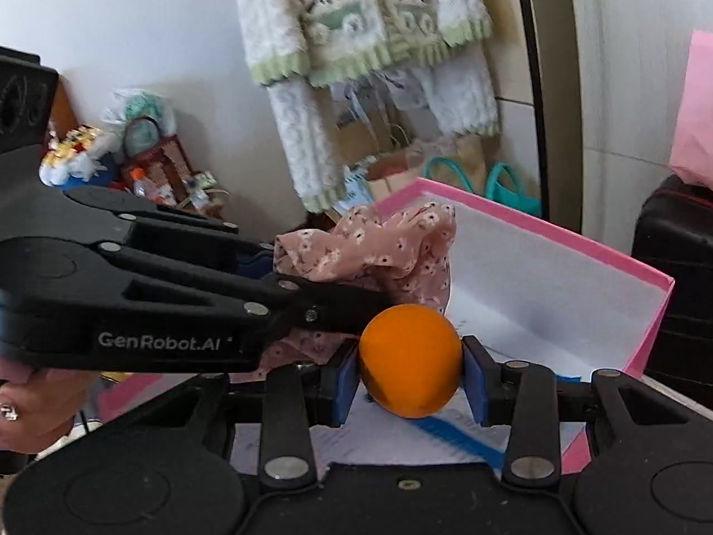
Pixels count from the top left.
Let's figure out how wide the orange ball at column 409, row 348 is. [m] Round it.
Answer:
0.03
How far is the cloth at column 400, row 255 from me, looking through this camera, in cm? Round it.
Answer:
15
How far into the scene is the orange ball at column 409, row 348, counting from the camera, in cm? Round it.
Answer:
12
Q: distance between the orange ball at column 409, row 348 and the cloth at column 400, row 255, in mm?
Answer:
39
